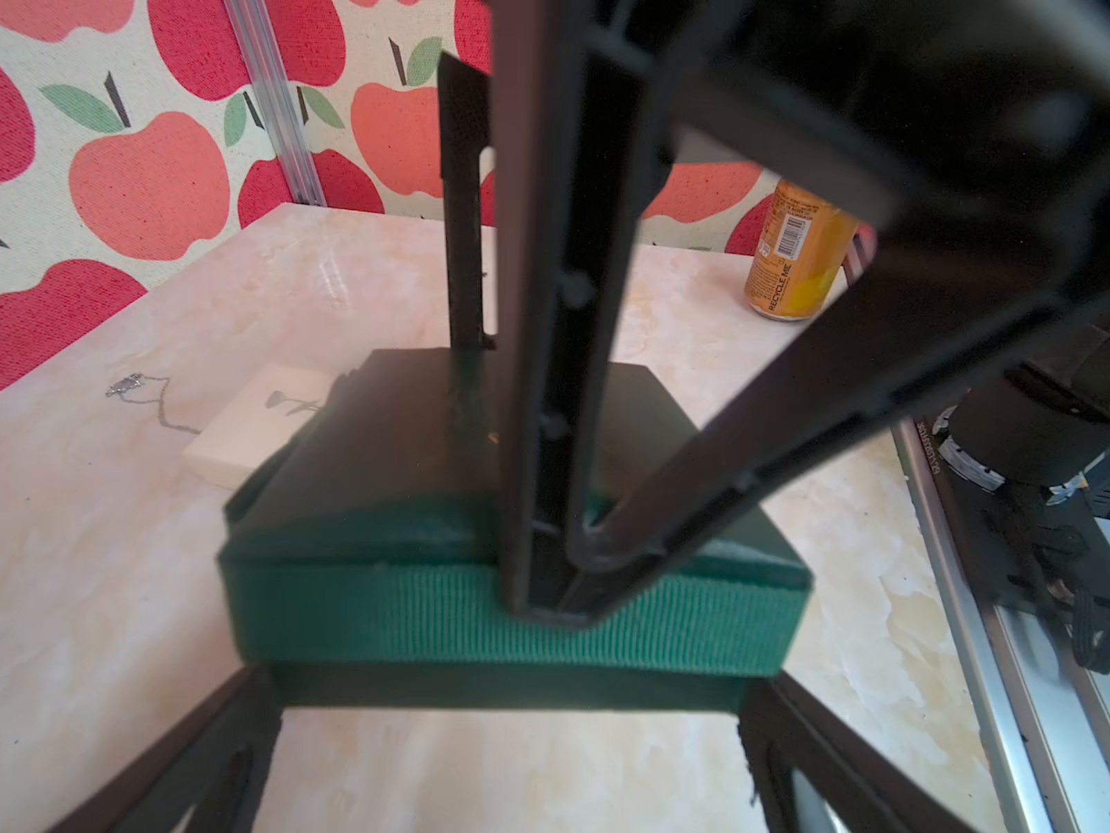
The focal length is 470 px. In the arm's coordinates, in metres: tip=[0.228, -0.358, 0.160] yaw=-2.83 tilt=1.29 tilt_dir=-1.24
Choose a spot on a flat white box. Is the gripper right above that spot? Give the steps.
Flat white box: at (259, 425)
Spot straight below the gripper: (534, 810)
Gap right in the picture ≈ -0.176 m
Gap up in the picture ≈ 0.186 m
Picture right, in the arm's axes = (cos(yaw), sin(yaw)) = (cos(-2.83), sin(-2.83)) = (-0.952, -0.307)
Picture up, in the arm's axes = (-sin(yaw), cos(yaw)) = (0.307, -0.952)
Move = gap right × picture right + gap up × picture up = -0.176 × (-0.952, -0.307) + 0.186 × (0.307, -0.952) = (0.225, -0.123) m
New position = tip + move = (0.228, -0.358) + (0.225, -0.123) = (0.453, -0.481) m
Length of the move = √(0.225² + (-0.123)²) = 0.256 m
Lined up (within 0.02 m)? 0.256 ≥ 0.02, so no
